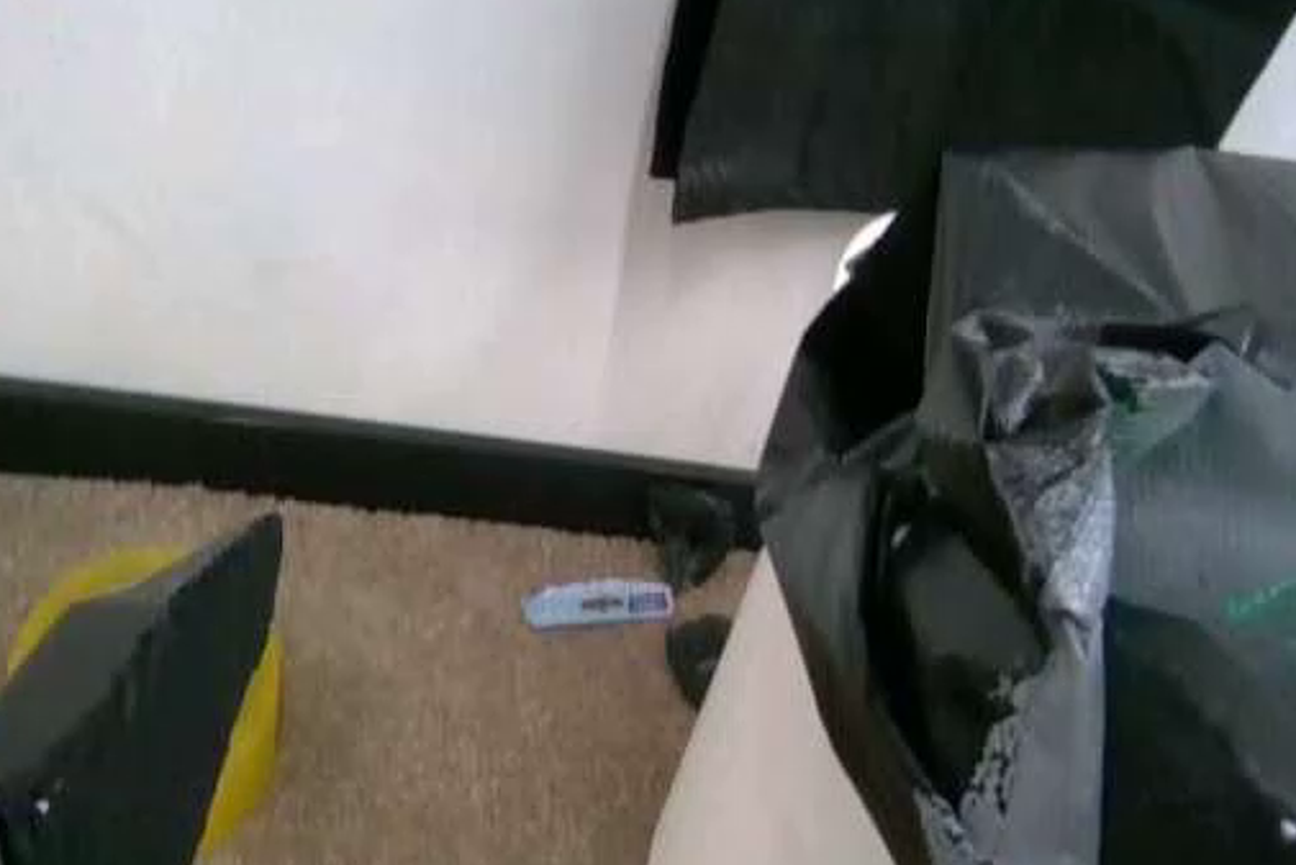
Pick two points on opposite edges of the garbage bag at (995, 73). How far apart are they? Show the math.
True size ≈ 30.5 cm
Edges: (663, 73), (1256, 73)
Size in the image = 1256 - 663 = 593 px
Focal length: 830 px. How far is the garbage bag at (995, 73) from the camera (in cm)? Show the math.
Distance = focal length · true size / size in the image = 830 · 30.5 / 593 = 42.7 cm
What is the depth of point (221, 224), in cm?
42.9
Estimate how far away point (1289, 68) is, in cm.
47.3
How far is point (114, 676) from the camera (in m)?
0.084
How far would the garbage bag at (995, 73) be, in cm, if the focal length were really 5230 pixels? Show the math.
Distance = focal length · true size / size in the image = 5230 · 30.5 / 593 = 269.0 cm
